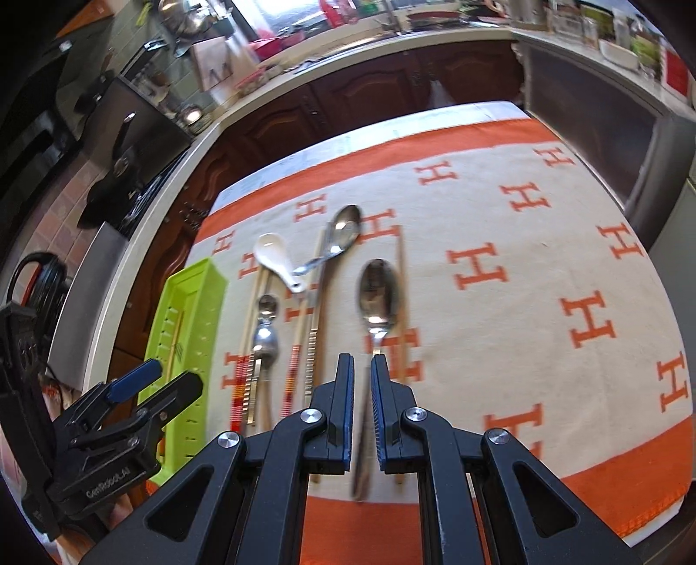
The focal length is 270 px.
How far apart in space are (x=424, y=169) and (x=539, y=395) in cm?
29.0

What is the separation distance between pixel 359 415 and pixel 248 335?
16.0 cm

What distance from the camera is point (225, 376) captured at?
0.896ft

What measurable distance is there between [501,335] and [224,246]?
16.42 inches

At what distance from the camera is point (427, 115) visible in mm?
393

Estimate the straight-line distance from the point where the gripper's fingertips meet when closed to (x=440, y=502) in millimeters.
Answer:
85

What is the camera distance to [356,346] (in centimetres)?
23.4

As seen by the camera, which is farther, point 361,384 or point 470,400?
point 361,384

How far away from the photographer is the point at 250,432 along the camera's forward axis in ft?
0.744

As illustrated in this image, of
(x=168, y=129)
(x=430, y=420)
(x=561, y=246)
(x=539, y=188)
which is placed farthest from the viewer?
(x=168, y=129)

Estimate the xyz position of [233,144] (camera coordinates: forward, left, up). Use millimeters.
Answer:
(809, 477, 582)

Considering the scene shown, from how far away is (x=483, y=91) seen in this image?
2.132 ft

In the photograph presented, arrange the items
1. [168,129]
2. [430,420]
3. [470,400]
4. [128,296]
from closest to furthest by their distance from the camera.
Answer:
[430,420] < [470,400] < [128,296] < [168,129]

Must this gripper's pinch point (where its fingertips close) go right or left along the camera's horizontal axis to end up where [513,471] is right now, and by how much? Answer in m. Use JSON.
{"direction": "right", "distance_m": 0.040}

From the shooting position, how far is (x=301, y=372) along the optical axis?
24.1 cm

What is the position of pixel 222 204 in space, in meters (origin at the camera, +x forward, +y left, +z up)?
(0.505, 0.298, 0.207)

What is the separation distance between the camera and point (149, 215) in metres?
0.456

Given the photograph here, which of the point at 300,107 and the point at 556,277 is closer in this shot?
the point at 556,277

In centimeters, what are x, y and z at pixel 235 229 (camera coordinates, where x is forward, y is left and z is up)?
(41.5, 21.2, 11.9)

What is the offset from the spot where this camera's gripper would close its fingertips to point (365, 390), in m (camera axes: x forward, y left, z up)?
(0.083, -0.004, -0.039)

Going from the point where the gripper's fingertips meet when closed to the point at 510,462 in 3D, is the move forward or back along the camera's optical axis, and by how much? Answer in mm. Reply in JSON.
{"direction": "back", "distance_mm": 74}

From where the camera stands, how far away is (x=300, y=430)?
0.241 feet

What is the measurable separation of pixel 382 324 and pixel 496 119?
39.2 centimetres

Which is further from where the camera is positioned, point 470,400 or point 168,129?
point 168,129

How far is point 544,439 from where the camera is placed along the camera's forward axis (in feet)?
0.460

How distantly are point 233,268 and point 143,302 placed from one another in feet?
0.969

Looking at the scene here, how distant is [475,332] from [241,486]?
19.3 cm
